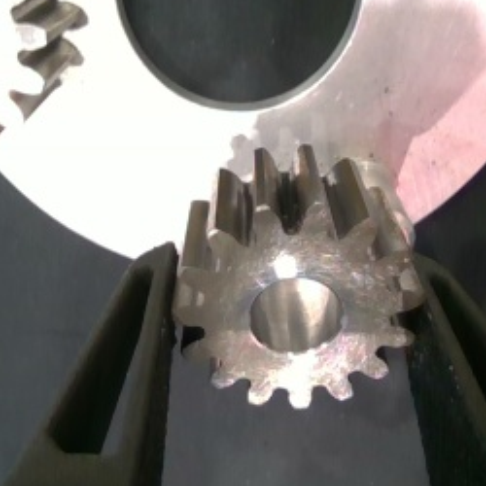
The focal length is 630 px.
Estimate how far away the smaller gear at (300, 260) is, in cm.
11.5
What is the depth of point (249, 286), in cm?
10.1
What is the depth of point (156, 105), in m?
0.14
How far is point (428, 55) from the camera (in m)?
0.14
